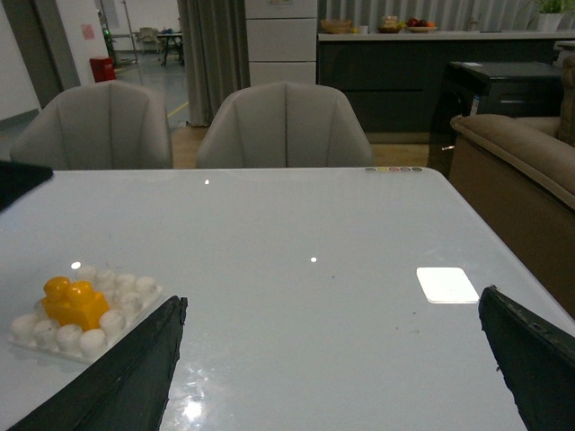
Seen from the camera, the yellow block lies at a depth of 40.3 centimeters.
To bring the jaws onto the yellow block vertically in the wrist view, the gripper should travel 21.2 centimeters down.
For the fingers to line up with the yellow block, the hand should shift 25.2 centimeters left.
